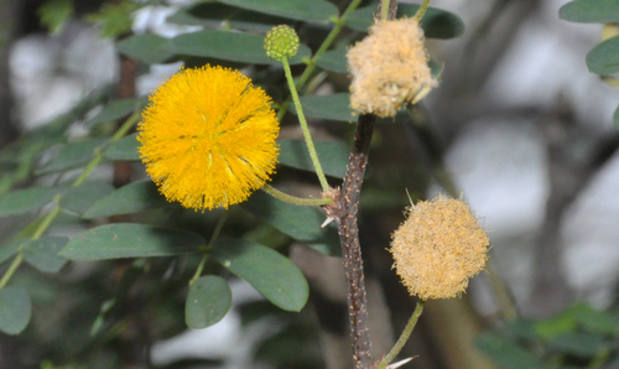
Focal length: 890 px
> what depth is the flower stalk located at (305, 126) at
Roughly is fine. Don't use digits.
Seven centimetres.
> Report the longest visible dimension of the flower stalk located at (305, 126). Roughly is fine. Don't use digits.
One centimetre.
